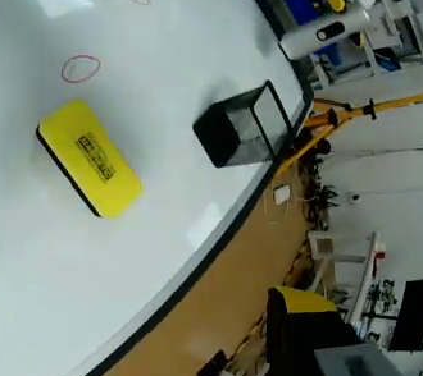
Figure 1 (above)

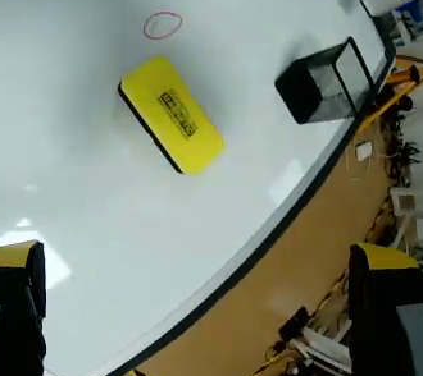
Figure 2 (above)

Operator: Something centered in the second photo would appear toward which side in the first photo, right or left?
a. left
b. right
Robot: a
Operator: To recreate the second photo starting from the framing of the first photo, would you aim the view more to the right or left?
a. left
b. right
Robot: a
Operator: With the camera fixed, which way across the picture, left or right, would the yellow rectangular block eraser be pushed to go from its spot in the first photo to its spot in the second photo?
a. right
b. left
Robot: a
